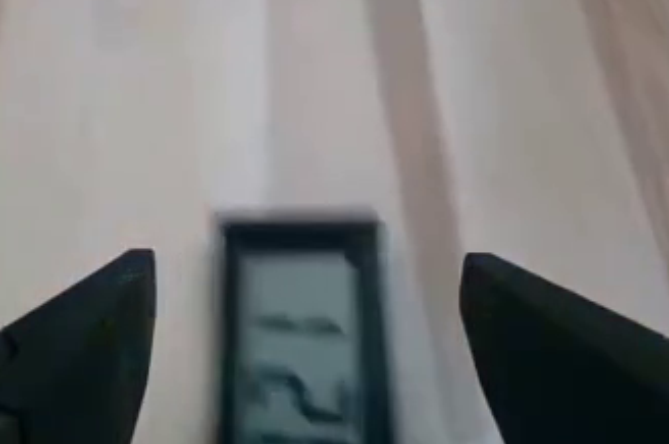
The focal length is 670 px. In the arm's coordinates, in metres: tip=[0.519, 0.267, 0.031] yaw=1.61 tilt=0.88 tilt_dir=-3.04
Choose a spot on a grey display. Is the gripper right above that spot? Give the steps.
Grey display: at (296, 387)
Spot straight below the gripper: (309, 320)
Offset right in the picture ≈ -0.003 m
Offset up in the picture ≈ -0.013 m
Picture right, in the arm's axes = (cos(yaw), sin(yaw)) = (cos(1.61), sin(1.61)) = (-0.039, 0.999)
Picture up, in the arm's axes = (-sin(yaw), cos(yaw)) = (-0.999, -0.039)
Move = offset right × picture right + offset up × picture up = -0.003 × (-0.039, 0.999) + (-0.013) × (-0.999, -0.039) = (0.013, -0.002) m
New position = tip + move = (0.519, 0.267) + (0.013, -0.002) = (0.532, 0.265) m
Length of the move = √(0.013² + (-0.002)²) = 0.013 m
Lined up (within 0.02 m)? 0.013 < 0.02, so yes
